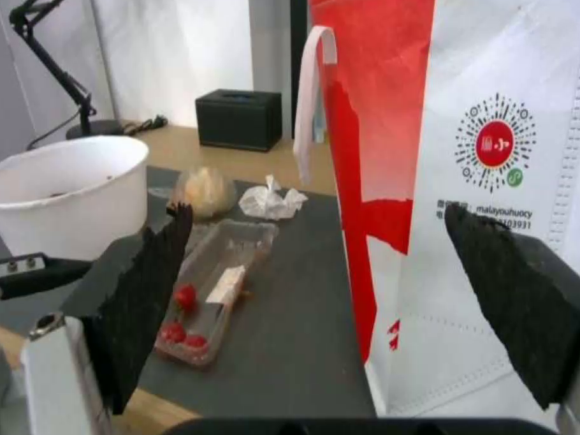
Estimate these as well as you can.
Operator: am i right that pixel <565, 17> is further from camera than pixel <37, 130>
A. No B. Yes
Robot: A. No
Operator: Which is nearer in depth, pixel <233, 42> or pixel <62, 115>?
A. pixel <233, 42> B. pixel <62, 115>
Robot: A. pixel <233, 42>
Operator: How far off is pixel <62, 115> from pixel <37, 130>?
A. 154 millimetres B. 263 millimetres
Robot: A. 154 millimetres
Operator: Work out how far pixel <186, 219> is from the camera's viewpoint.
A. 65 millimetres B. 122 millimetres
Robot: B. 122 millimetres
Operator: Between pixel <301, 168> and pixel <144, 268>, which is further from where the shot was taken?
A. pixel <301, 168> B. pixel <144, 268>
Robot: A. pixel <301, 168>
